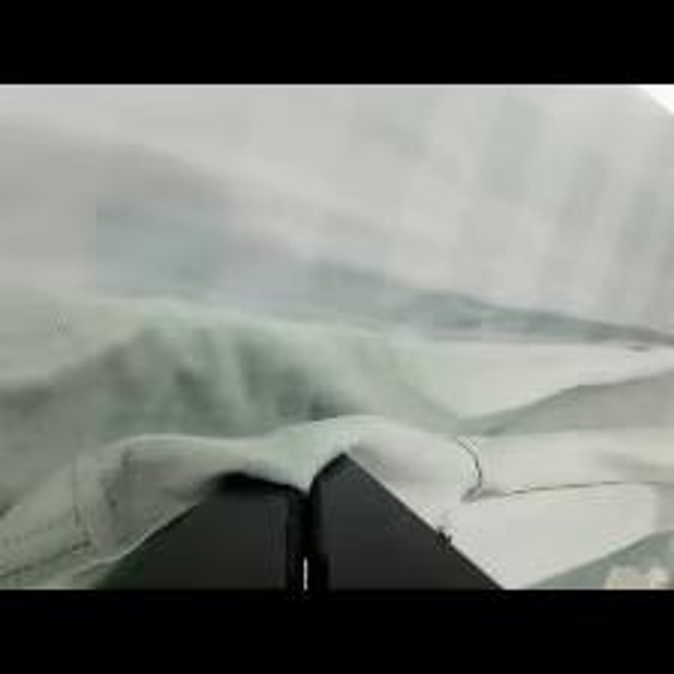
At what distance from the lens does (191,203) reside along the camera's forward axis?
0.184 metres
